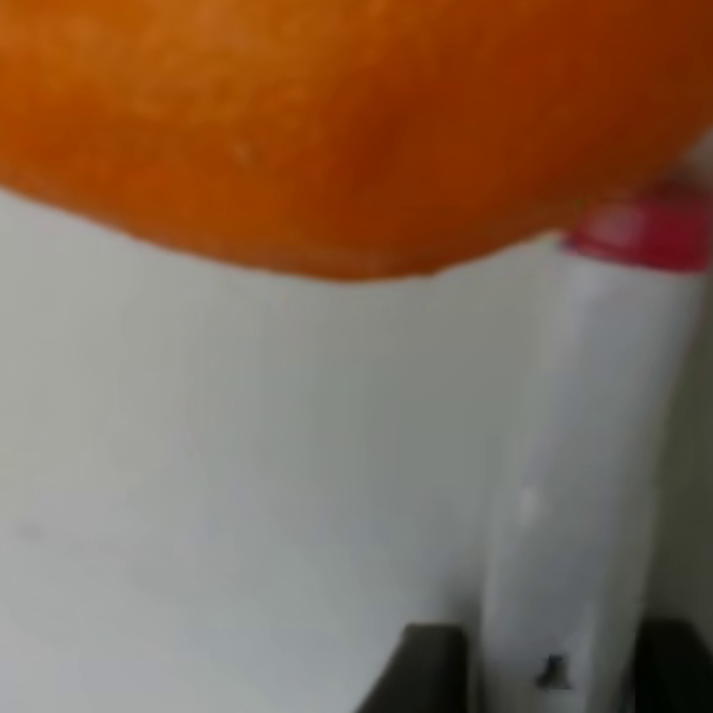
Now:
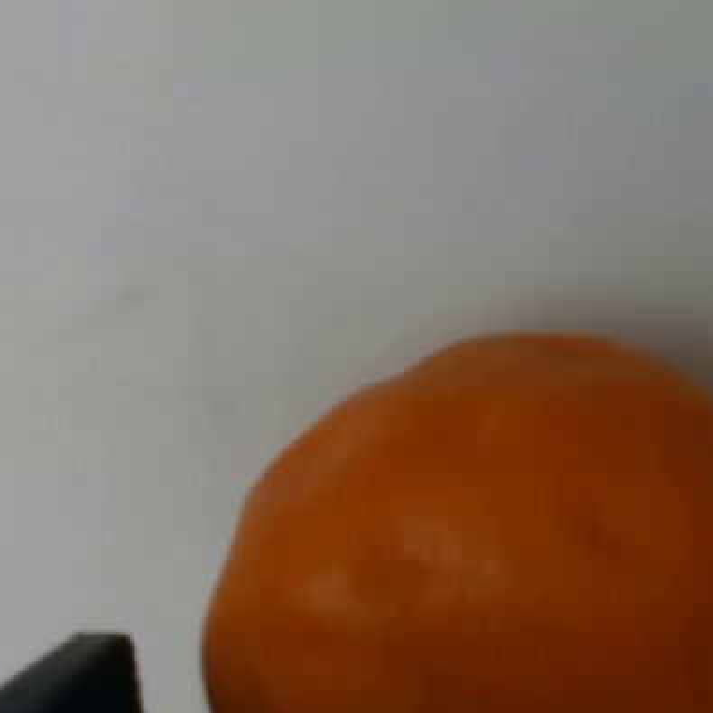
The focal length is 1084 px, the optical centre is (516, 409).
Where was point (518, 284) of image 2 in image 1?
out of view
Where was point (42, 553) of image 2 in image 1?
out of view
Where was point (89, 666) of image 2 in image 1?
on the gripper
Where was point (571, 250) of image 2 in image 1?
out of view
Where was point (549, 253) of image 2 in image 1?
out of view
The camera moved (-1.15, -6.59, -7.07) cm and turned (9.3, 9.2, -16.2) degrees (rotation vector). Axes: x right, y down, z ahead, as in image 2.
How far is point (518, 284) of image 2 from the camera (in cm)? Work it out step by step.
In image 1: out of view, so can't triangulate
Depth by eye ≈ 15.4 cm
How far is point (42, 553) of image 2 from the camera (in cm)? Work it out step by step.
In image 1: out of view, so can't triangulate
Depth by eye ≈ 16.9 cm
